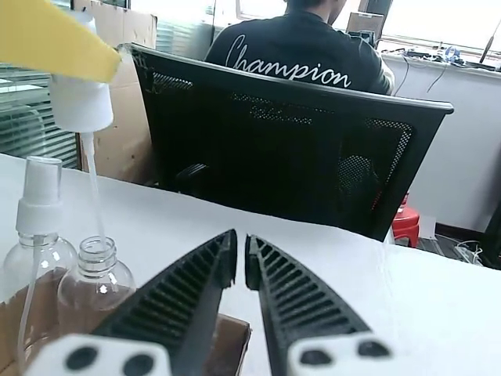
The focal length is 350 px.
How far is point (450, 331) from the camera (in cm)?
33.2
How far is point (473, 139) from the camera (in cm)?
183.0
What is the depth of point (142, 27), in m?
1.272
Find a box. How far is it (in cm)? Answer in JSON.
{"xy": [361, 21], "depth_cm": 187.6}
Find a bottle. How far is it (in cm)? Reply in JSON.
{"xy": [99, 283], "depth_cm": 18.9}
